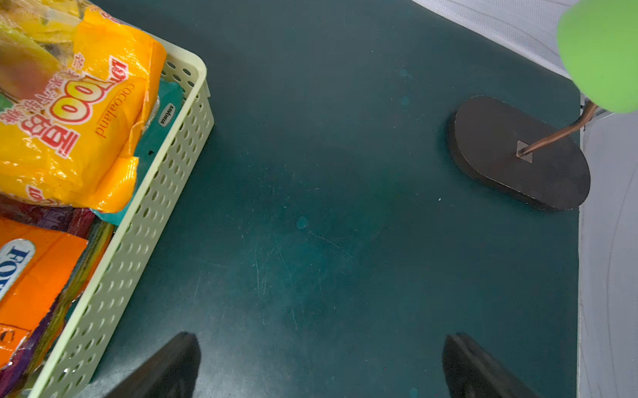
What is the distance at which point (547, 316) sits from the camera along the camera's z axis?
342 millimetres

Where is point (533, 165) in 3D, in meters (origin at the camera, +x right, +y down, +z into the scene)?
(0.311, -0.045, 0.376)

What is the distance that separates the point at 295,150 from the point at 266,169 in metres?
0.043

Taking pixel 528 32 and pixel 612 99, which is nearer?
pixel 612 99

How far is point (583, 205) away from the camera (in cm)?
41.9

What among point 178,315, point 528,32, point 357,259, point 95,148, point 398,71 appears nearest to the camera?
point 95,148

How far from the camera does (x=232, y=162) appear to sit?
11.95 inches

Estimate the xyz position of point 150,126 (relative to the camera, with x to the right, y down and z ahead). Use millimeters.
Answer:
(-156, -63, 238)

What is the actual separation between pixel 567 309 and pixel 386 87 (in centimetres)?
38.0

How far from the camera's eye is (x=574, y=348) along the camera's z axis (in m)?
0.339

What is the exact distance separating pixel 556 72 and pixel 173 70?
0.613 m

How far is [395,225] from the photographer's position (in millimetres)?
327

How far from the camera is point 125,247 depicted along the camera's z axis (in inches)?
7.96

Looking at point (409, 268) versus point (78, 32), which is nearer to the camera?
point (78, 32)

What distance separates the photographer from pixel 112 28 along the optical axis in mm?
192

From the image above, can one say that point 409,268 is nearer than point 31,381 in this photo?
No

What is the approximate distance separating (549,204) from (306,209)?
0.343 metres

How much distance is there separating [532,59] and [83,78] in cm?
62.8

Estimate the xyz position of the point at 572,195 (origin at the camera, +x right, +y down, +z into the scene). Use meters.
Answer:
(0.370, -0.005, 0.378)

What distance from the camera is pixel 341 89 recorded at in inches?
14.21

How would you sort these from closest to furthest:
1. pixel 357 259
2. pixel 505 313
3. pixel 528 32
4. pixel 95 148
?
pixel 95 148 < pixel 357 259 < pixel 505 313 < pixel 528 32

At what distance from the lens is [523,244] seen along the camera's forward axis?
0.361 m

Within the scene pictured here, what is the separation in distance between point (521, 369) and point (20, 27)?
22.46 inches
